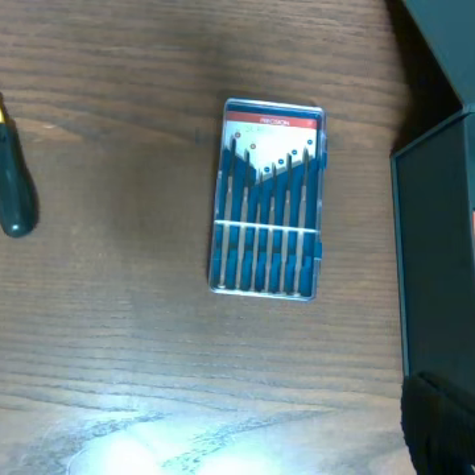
In this wrist-cam shot, is the screwdriver at (x=15, y=202) on the left or the right side of the fingers?

left

How much more forward travel do the fingers need to be level with the screwdriver at (x=15, y=202) in inches? Digits only.

7.2

